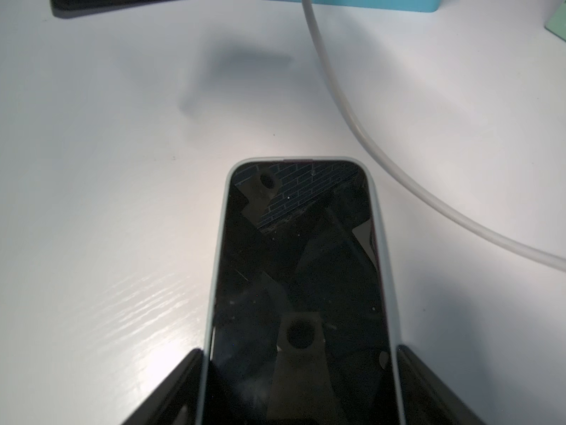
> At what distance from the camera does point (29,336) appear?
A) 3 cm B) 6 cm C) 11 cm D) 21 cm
C
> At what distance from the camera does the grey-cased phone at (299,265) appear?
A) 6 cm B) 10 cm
B
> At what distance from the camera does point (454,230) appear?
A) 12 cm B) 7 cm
A
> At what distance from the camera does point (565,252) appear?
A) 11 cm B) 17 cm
A
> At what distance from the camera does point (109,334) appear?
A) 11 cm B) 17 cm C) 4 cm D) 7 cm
A
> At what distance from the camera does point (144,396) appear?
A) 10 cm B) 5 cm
A
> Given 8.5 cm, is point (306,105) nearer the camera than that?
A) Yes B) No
B
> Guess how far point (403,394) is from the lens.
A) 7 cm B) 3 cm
A
